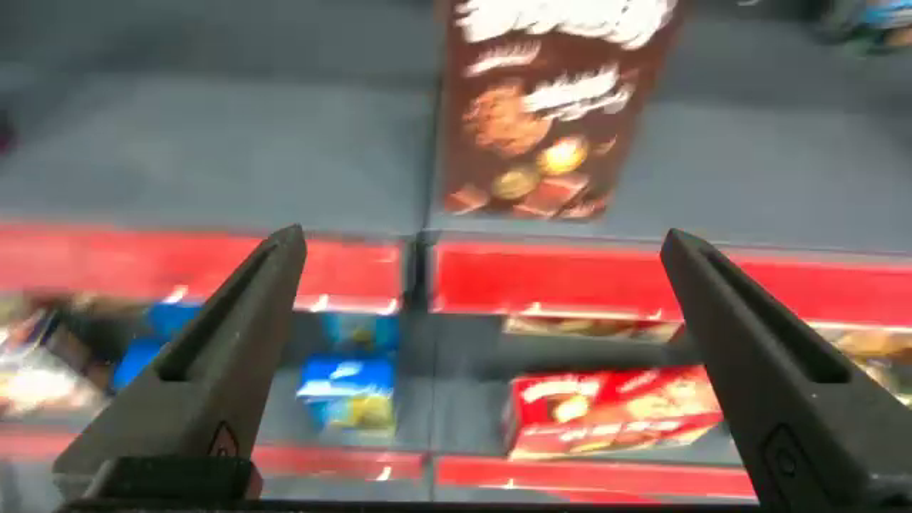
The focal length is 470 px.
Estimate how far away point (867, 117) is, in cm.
33.3
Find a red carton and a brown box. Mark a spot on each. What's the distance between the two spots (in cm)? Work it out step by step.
Red carton: at (613, 411), depth ≈ 49.7 cm
Brown box: at (552, 59), depth ≈ 18.9 cm
Gap in the image plane ≈ 28.0 cm
Depth gap = 49.7 − 18.9 = 30.8 cm
Total distance = √(gap in the image plane² + depth gap²) = √(28.0² + 30.8²) = 41.6 cm
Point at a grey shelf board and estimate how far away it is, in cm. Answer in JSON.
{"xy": [767, 164], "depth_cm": 29.8}
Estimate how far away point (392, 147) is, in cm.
31.3
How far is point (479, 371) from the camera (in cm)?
62.7
